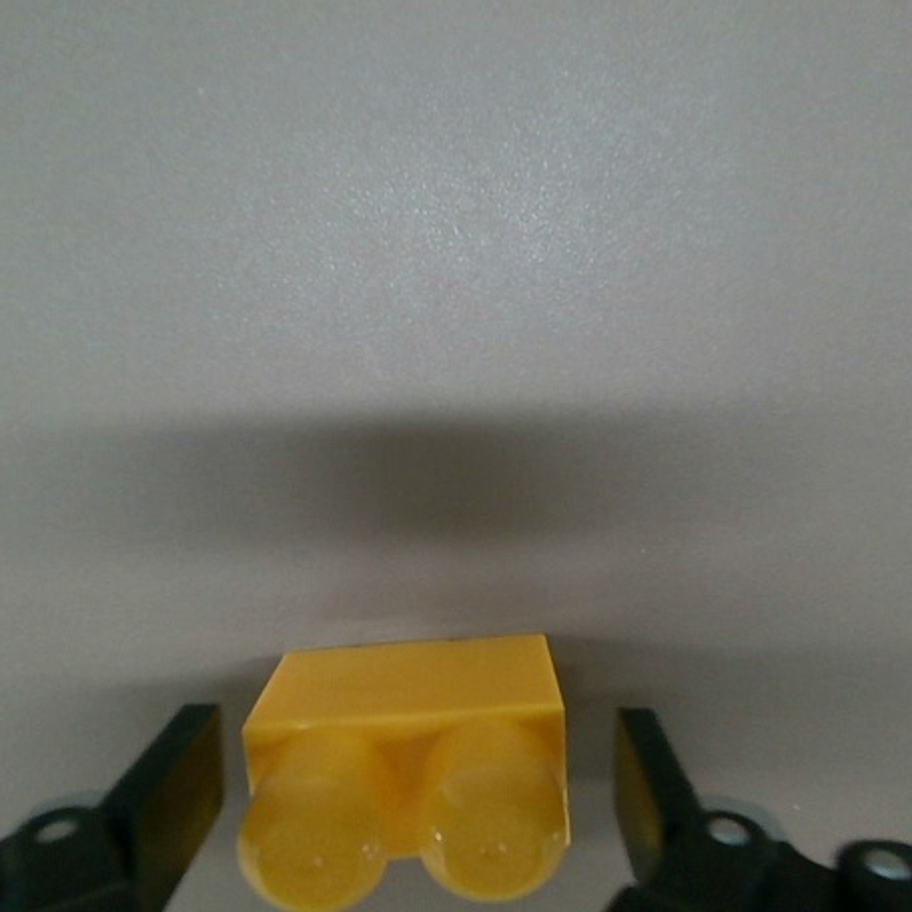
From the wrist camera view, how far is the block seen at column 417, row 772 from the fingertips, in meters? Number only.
0.014
